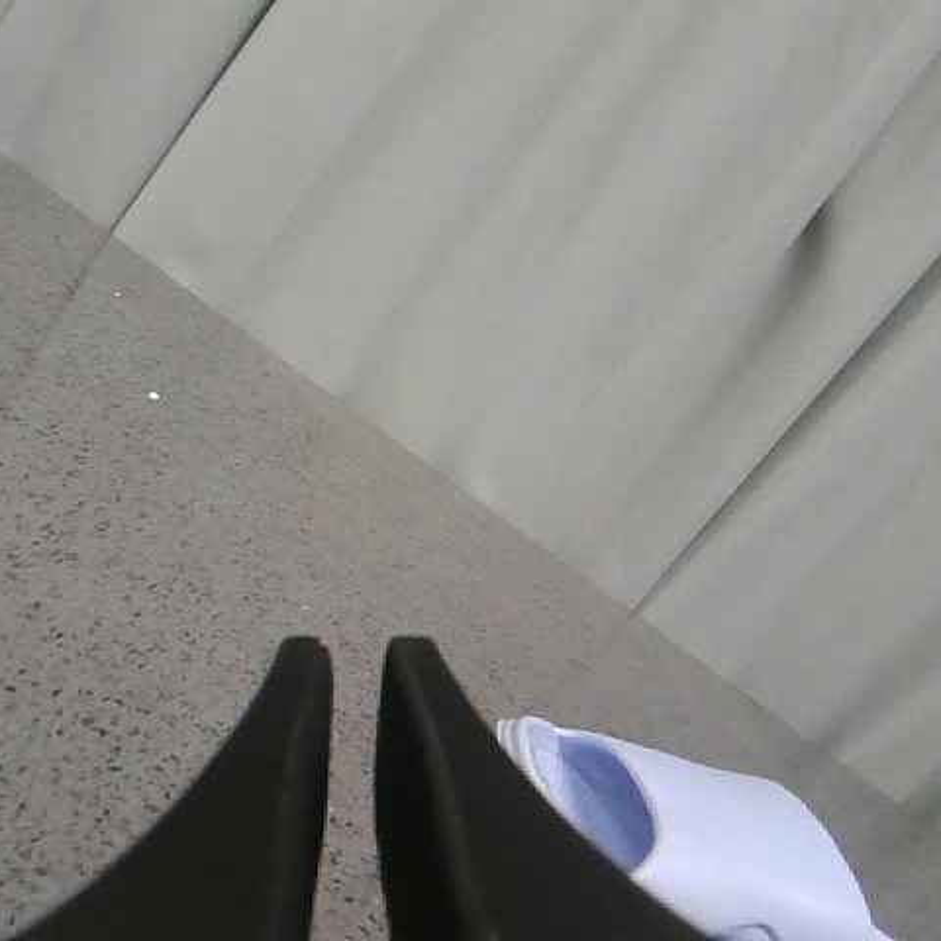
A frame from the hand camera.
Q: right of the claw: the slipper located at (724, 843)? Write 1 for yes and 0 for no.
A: 1
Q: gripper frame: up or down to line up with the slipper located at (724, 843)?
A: It's down.
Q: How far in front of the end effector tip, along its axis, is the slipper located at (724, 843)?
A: The slipper located at (724, 843): 6.0 inches.
